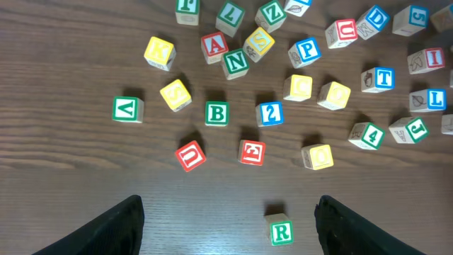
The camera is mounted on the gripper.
Operator: Give me the side offset to the yellow cube near (175, 94), measured from the fingertips. Answer in inches. Digits only. Positive means right.
Robot: -2.7
Operator: teleop check: sideways distance from claw to the red-lettered cube near (191, 156) in inches? Digits only. Use signs: + is right.
Robot: -1.8
Operator: What is the remaining forward travel for the fingers to reach the red-lettered cube near (191, 156) in inches? Digits only.
Robot: 7.0
Operator: what depth is the yellow cube near (175, 94) at
Answer in inches. Digits only.
Robot: 11.7
